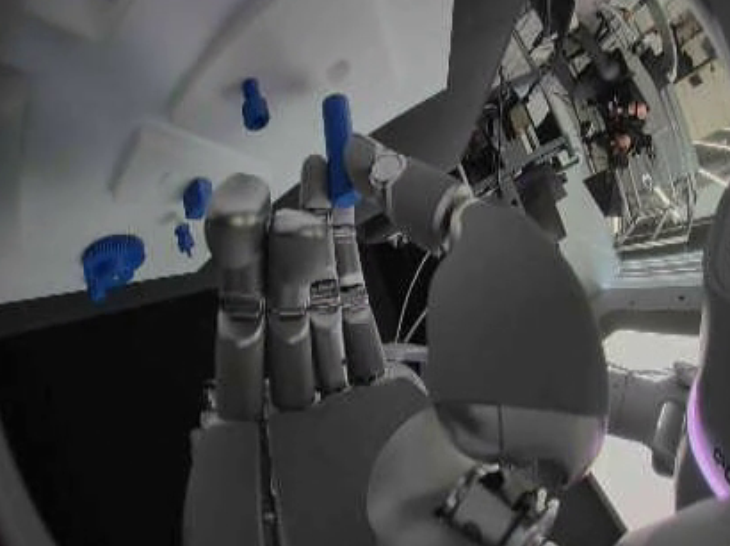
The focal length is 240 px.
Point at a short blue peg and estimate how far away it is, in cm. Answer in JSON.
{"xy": [253, 104], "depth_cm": 9.7}
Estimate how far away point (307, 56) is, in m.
0.111
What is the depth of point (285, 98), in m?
0.131
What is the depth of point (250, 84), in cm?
10.0
